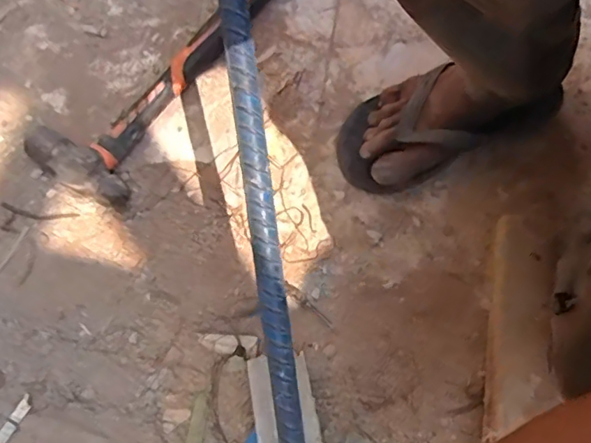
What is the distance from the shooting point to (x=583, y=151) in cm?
59.6

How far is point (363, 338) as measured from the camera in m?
0.53

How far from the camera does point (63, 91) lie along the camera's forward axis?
2.031 ft

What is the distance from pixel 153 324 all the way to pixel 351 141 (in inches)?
10.75

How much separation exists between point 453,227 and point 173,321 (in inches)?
11.82

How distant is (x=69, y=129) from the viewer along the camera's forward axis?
60.0 cm

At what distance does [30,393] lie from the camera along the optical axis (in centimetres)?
49.2

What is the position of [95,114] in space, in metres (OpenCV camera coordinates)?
(-0.219, -0.116, 0.610)

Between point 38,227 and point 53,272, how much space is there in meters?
0.05

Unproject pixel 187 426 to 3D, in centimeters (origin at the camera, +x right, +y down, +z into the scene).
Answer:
(-9.8, 18.8, 49.0)

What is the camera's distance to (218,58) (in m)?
0.63

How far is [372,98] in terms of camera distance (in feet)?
1.98

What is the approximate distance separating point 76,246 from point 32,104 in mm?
175

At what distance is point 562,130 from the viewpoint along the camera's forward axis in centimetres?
60.3

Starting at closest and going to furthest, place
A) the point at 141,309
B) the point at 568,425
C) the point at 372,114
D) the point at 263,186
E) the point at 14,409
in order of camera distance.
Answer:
the point at 568,425
the point at 263,186
the point at 14,409
the point at 141,309
the point at 372,114

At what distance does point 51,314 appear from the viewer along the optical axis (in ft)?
1.77

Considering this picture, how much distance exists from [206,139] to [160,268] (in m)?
0.15

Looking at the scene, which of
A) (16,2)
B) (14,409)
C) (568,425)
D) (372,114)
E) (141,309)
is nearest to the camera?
(568,425)

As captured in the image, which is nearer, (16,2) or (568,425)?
(568,425)

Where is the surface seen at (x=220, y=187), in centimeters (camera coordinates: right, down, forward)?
(-7.8, -3.5, 58.0)

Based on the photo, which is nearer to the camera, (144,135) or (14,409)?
(14,409)

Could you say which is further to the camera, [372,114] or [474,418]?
[372,114]
